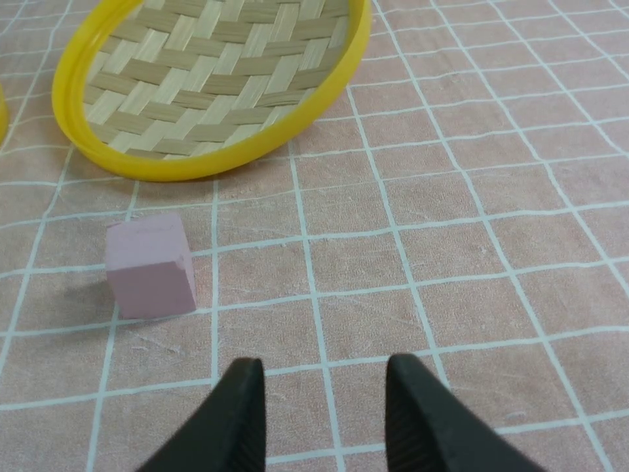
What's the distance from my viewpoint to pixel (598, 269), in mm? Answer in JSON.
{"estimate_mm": 287}
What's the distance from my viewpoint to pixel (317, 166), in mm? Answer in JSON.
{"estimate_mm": 362}
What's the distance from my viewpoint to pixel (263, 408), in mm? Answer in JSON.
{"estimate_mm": 111}
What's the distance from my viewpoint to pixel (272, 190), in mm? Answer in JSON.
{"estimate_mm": 346}
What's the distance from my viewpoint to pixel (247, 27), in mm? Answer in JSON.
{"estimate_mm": 445}
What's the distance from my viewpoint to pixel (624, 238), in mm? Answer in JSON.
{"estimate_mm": 302}
